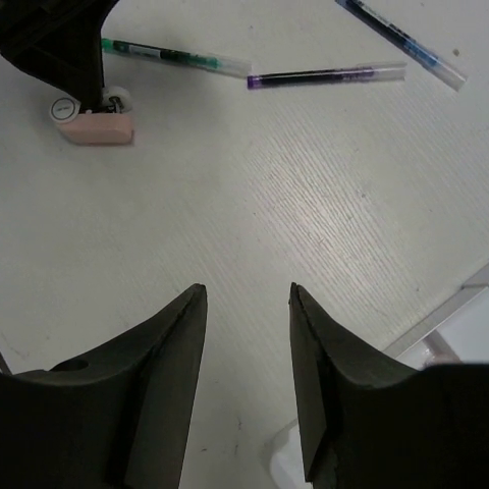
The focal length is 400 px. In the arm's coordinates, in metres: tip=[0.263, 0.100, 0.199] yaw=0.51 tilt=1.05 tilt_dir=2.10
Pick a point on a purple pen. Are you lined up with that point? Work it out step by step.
Purple pen: at (376, 71)
Where the gripper would land if lowered vertically: (261, 306)
Gap right in the image ≈ 0.100 m
Gap up in the image ≈ 0.209 m
Image right, in the arm's axes = (cos(yaw), sin(yaw)) = (cos(0.51), sin(0.51)) = (0.873, 0.488)
Image up, in the arm's axes = (-sin(yaw), cos(yaw)) = (-0.488, 0.873)
Move = gap right × image right + gap up × image up = 0.100 × (0.873, 0.488) + 0.209 × (-0.488, 0.873) = (-0.015, 0.231) m
Target = tip + move = (0.263, 0.100) + (-0.015, 0.231) = (0.248, 0.331) m
Length of the move = √((-0.015)² + 0.231²) = 0.231 m
Lined up (within 0.02 m)? 0.231 ≥ 0.02, so no
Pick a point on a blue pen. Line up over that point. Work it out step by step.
Blue pen: at (428, 58)
Where the gripper would land if lowered vertically: (261, 306)
Gap right in the image ≈ 0.147 m
Gap up in the image ≈ 0.222 m
Image right, in the arm's axes = (cos(yaw), sin(yaw)) = (cos(0.51), sin(0.51)) = (0.873, 0.488)
Image up, in the arm's axes = (-sin(yaw), cos(yaw)) = (-0.488, 0.873)
Move = gap right × image right + gap up × image up = 0.147 × (0.873, 0.488) + 0.222 × (-0.488, 0.873) = (0.020, 0.266) m
Target = tip + move = (0.263, 0.100) + (0.020, 0.266) = (0.283, 0.366) m
Length of the move = √(0.020² + 0.266²) = 0.267 m
Lined up already (within 0.02 m)? 0.267 ≥ 0.02, so no
